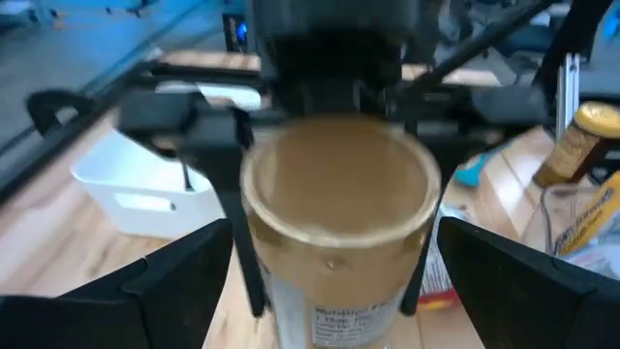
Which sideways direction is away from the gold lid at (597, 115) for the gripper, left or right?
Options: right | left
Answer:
left
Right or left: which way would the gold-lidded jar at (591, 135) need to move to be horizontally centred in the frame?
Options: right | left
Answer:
left
